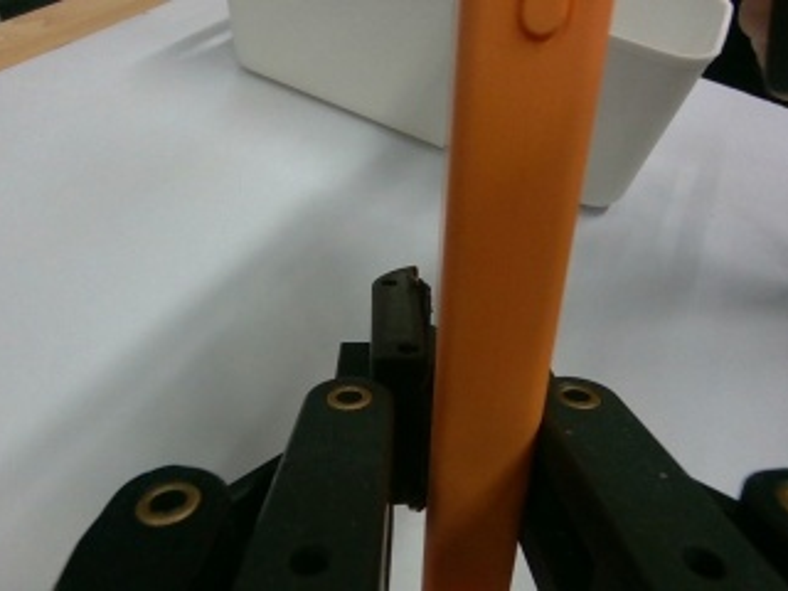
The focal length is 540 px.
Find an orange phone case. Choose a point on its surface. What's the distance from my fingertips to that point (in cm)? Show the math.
Where the fingertips would meet: at (427, 331), depth: about 11.4 cm
Orange phone case: at (533, 43), depth: about 5.0 cm
Ahead = object depth - fingertip depth = 5.0 - 11.4 = -6.4 cm
Right of the fingertips: about 0.5 cm
Down from the fingertips: about -3.1 cm
Total distance = sqrt(ahead^2 + right^2 + down^2) = sqrt((-6.4)^2 + 0.5^2 + (-3.1)^2) = 7.1 cm
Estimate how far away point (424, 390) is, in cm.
8.8
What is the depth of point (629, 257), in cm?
28.3
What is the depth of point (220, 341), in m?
0.224
